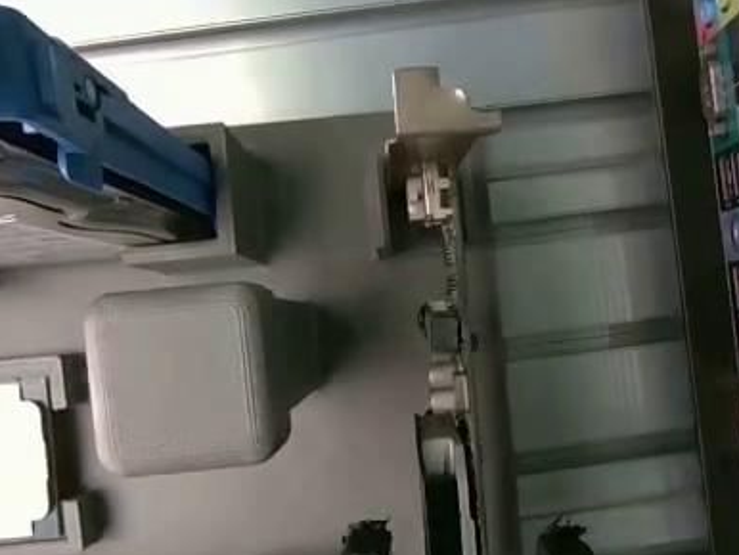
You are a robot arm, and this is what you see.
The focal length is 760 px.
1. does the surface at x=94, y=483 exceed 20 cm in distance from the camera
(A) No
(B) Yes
(B)
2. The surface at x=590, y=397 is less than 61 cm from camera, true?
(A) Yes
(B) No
(A)
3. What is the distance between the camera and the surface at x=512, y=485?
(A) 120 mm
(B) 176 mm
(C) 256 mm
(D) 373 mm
(C)
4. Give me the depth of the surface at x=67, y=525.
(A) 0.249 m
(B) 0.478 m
(A)
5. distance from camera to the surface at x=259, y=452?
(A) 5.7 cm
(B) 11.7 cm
(B)
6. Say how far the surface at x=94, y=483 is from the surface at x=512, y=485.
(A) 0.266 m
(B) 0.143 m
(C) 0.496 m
(B)
